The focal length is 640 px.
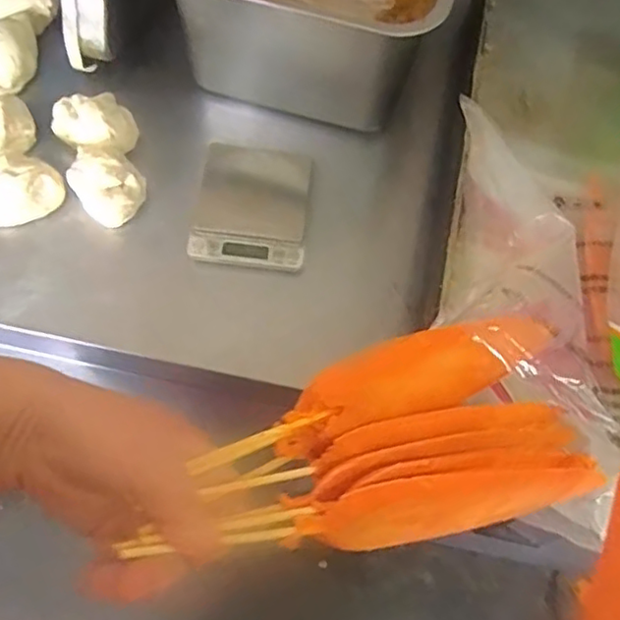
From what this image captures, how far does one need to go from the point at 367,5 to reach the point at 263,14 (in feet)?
0.433

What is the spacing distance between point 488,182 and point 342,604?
0.919m

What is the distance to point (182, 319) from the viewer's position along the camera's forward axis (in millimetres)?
567

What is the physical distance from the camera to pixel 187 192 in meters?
0.596

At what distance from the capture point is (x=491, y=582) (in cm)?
113.4

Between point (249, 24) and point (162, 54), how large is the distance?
146 millimetres

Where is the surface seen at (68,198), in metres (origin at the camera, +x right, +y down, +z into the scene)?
(-0.225, -0.103, 0.590)

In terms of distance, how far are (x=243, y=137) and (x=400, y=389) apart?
0.363 metres

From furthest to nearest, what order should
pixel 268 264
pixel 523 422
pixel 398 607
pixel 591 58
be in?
pixel 398 607, pixel 591 58, pixel 268 264, pixel 523 422

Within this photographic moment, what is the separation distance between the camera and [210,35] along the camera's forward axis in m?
0.608

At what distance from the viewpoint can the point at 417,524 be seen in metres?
0.342

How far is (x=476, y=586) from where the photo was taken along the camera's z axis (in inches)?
45.04

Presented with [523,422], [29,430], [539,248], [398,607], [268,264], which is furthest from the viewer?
[398,607]

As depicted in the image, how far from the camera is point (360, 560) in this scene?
1279 mm

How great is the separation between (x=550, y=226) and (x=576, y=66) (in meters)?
0.239

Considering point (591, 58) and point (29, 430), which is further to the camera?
point (591, 58)

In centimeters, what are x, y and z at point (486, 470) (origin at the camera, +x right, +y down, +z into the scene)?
(9.5, 8.6, 35.0)

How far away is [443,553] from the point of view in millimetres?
1301

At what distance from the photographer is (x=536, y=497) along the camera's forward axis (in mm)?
376

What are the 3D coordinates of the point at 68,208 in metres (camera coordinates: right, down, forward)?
(-0.225, -0.094, 0.591)

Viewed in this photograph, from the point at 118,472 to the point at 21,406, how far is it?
56mm

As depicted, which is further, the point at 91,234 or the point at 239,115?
the point at 239,115

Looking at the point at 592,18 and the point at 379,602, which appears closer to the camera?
the point at 592,18
